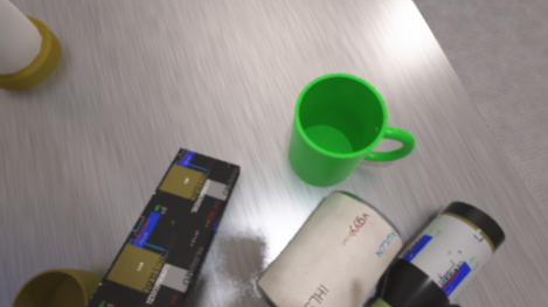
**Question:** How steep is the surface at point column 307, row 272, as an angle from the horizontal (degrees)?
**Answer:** About 22°

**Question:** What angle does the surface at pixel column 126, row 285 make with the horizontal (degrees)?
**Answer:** About 18°

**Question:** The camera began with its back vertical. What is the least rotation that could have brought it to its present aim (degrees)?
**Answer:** About 72°

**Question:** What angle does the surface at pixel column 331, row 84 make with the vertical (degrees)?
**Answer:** About 0°

